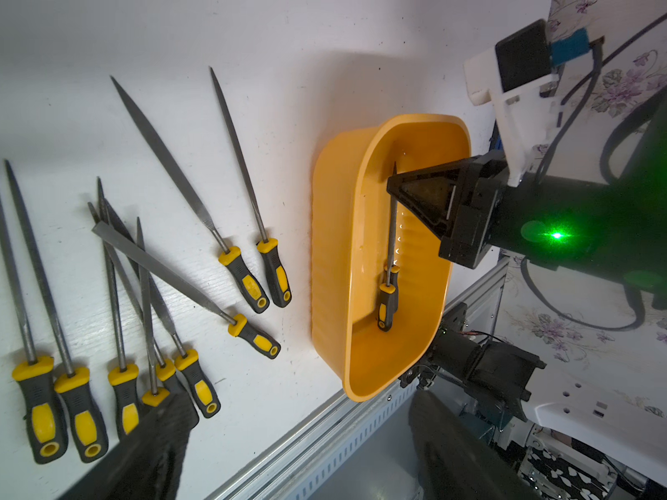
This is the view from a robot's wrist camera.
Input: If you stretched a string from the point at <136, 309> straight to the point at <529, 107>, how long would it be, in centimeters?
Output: 29.1 cm.
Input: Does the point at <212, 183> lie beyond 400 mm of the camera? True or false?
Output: False.
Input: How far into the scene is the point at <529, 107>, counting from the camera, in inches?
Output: 8.1 in.
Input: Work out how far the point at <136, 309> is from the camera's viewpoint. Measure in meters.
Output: 0.168 m.
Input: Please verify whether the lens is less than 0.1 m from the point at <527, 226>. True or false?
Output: False.
